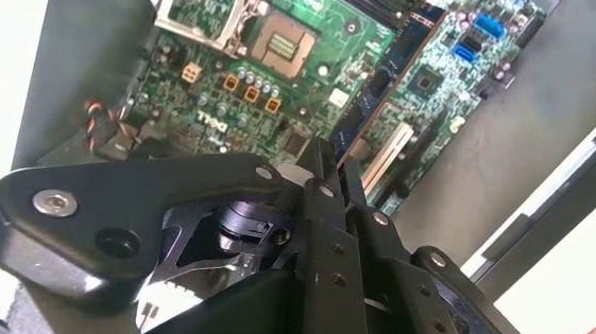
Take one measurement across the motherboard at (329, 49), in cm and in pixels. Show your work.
Actual size ≈ 25.4 cm
Edge pixels: (156, 6), (492, 91)
Size in pixels = sqrt((492 - 156)^2 + (91 - 6)^2) = 347 px
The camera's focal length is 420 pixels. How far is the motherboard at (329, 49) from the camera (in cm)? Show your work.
Distance = focal length * actual size / size in pixels = 420 * 25.4 / 347 = 30.7 cm
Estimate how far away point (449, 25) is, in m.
0.308
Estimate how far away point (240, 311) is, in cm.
7.4
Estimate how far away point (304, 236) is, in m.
0.098
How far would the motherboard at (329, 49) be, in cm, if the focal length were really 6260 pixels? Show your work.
Distance = focal length * actual size / size in pixels = 6260 * 25.4 / 347 = 458.2 cm
